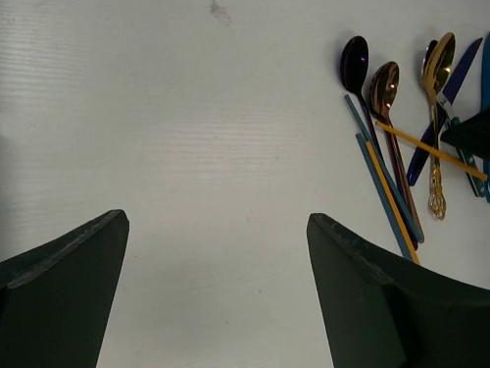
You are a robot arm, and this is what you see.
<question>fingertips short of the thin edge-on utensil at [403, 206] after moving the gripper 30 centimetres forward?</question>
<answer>nope</answer>
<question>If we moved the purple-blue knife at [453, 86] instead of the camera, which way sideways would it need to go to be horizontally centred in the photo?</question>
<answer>left</answer>
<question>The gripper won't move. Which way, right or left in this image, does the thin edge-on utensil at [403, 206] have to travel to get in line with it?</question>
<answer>left</answer>
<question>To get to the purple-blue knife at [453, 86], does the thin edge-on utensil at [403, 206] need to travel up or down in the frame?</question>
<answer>up</answer>
